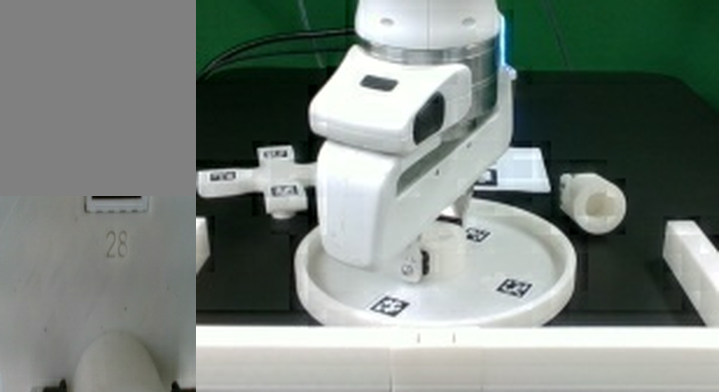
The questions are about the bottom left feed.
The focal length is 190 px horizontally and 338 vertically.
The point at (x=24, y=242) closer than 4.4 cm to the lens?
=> No.
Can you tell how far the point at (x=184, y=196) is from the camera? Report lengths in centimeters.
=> Depth: 8.0 cm.
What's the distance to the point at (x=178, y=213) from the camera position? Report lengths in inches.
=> The depth is 3.2 in.
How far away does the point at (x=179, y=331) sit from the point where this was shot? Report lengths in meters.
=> About 0.089 m from the camera.
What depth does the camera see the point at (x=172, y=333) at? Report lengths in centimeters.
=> 8.9 cm from the camera.
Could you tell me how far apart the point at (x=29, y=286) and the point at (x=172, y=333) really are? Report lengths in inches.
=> The distance is about 2.6 in.
